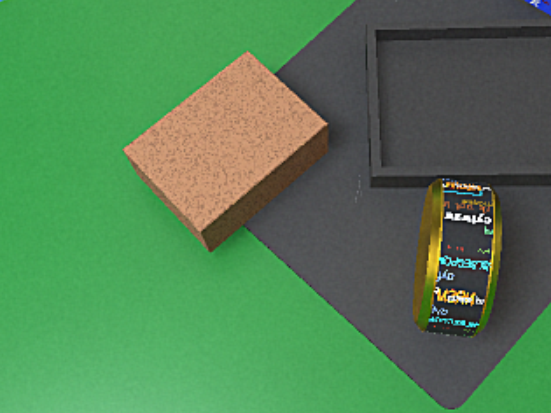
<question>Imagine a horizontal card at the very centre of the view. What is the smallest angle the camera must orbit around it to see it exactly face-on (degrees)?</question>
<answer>23</answer>
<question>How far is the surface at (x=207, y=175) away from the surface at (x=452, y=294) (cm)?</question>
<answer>16</answer>
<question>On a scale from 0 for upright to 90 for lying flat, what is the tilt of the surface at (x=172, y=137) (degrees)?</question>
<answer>90</answer>
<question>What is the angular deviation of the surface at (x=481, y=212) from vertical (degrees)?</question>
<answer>74</answer>
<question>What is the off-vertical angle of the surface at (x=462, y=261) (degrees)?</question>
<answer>68</answer>
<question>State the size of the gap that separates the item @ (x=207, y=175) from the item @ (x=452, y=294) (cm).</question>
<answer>7</answer>
